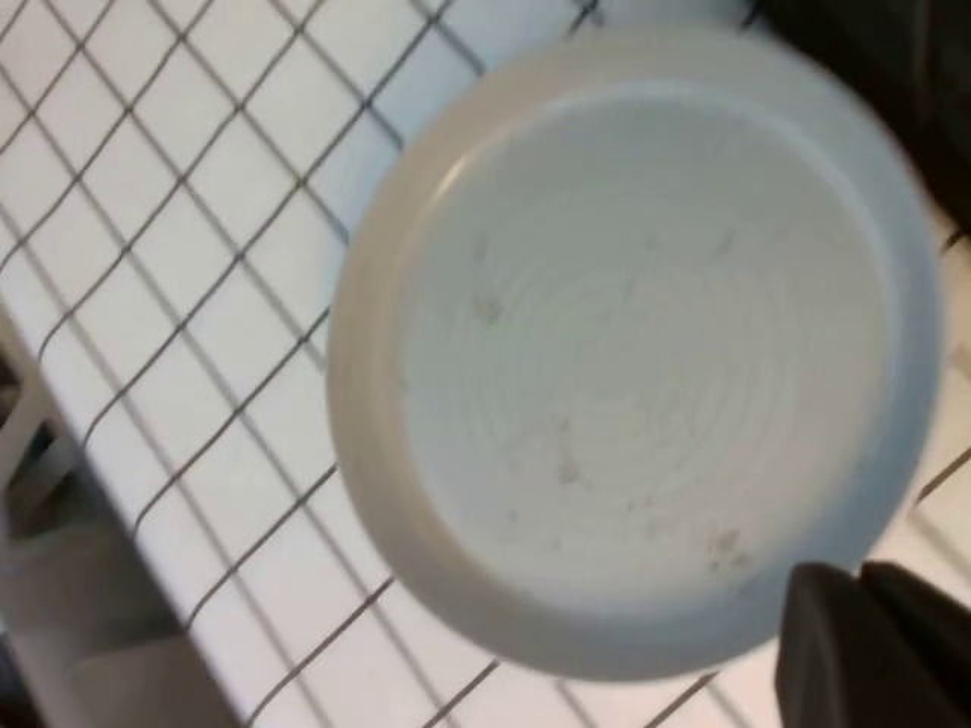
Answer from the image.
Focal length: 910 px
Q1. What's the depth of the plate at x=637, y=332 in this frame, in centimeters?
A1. The plate at x=637, y=332 appears at a camera distance of 32 cm.

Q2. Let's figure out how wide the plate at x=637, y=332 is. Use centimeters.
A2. The breadth of the plate at x=637, y=332 is about 21 cm.

